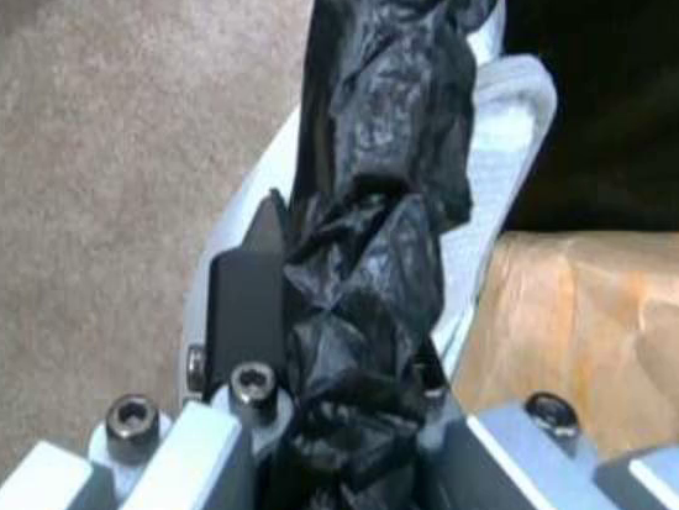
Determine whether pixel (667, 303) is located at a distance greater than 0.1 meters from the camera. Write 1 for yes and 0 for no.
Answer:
1
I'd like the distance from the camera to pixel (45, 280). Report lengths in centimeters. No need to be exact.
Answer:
44 centimeters.
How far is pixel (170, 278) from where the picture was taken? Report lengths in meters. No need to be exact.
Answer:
0.50 meters.
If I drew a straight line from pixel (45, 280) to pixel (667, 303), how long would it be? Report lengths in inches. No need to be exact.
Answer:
16 inches.
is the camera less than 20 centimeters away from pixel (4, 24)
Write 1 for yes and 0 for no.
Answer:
0
